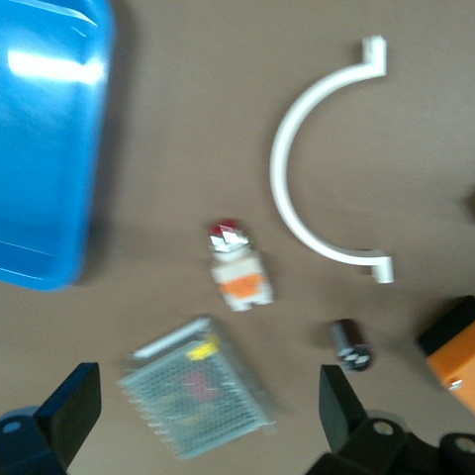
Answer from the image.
> Is the white curved clip on the left or right of the gripper as seen in the photo?
Easy: right.
> Where does the blue tray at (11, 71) sit, left or right, with respect to the gripper?
For the blue tray, it's left.
> camera to the blue tray distance pls
Report lengths in mm.
It's 323 millimeters away.
